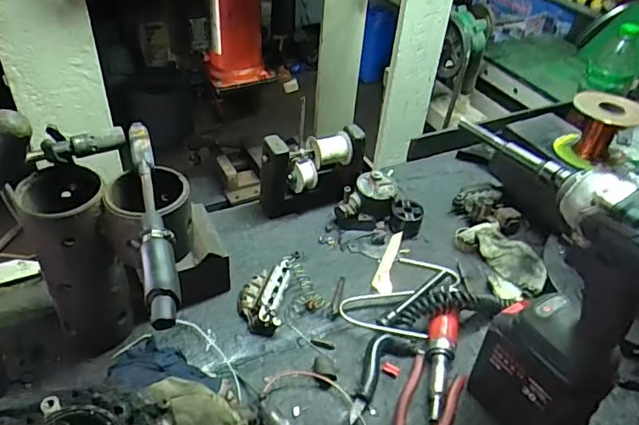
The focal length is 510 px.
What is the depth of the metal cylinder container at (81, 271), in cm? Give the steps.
Edges: (53, 164), (103, 352)
True size across the view ≈ 23.1 cm
Apparent size = √((103 - 53)² + (352 - 164)²) = 195 px
Depth = focal length · true size / apparent size = 510 · 23.1 / 195 = 60.4 cm
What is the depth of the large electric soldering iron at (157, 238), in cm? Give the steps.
Edges: (139, 121), (165, 330)
True size across the view ≈ 20.7 cm
Apparent size = √((165 - 139)² + (330 - 121)²) = 211 px
Depth = focal length · true size / apparent size = 510 · 20.7 / 211 = 50.0 cm
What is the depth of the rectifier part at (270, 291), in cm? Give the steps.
Edges: (286, 256), (269, 336)
True size across the view ≈ 11.6 cm
Apparent size = √((286 - 269)² + (336 - 256)²) = 82 px
Depth = focal length · true size / apparent size = 510 · 11.6 / 82 = 72.1 cm
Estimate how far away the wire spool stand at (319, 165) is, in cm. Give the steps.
Edges: (260, 171), (362, 171)
True size across the view ≈ 17.0 cm
Apparent size = 362 - 260 = 102 px
Depth = focal length · true size / apparent size = 510 · 17.0 / 102 = 85.0 cm
